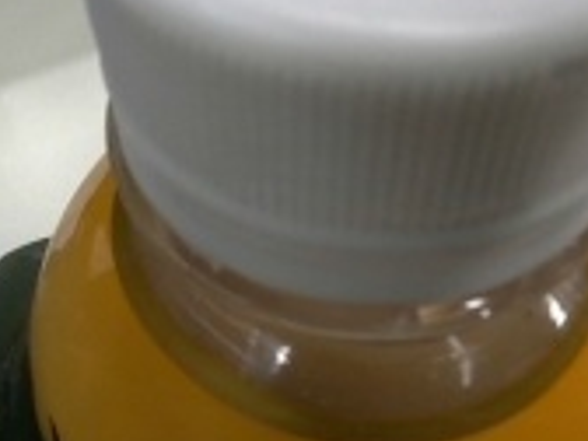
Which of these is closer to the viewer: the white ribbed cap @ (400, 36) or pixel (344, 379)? white ribbed cap @ (400, 36)
